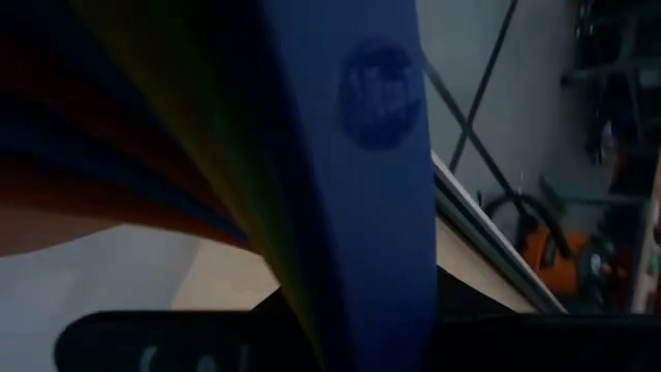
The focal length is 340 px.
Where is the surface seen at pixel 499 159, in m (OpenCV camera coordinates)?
(1.199, -0.211, 2.392)

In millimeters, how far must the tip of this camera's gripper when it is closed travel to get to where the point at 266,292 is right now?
93

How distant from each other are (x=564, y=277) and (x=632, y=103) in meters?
2.10

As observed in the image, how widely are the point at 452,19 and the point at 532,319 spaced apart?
2241mm

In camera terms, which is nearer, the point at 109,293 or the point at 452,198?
the point at 109,293

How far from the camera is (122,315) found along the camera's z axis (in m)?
0.04

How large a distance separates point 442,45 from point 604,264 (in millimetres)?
2051

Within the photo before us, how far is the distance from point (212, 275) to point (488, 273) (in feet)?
1.01

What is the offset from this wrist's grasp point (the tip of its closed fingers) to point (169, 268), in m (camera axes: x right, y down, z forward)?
(-0.082, 0.016, 0.038)

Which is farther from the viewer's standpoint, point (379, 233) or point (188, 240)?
point (188, 240)

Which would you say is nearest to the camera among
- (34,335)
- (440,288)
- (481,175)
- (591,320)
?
(591,320)

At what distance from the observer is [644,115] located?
10.512ft

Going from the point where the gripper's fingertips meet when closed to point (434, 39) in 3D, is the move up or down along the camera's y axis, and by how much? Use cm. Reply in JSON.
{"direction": "up", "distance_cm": 83.0}

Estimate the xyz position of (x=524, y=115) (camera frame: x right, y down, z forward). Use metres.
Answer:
(1.521, -0.586, 2.634)

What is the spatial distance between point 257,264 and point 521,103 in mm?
2935

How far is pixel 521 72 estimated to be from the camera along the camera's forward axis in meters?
2.55

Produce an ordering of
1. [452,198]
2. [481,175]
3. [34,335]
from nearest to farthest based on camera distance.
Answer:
[34,335] < [452,198] < [481,175]

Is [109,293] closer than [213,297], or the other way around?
[109,293]

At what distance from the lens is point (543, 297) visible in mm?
458

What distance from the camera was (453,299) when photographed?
6.3 cm

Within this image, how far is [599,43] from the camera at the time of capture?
333.7 cm

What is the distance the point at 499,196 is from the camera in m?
2.44

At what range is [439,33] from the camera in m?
1.83

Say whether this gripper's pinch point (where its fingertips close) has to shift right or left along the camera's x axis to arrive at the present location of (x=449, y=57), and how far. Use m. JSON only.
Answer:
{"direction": "right", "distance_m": 0.666}

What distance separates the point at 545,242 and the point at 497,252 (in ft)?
9.17

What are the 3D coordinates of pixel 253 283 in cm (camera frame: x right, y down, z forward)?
(-4.2, 5.0, 17.5)

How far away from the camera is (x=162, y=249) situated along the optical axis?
145 millimetres
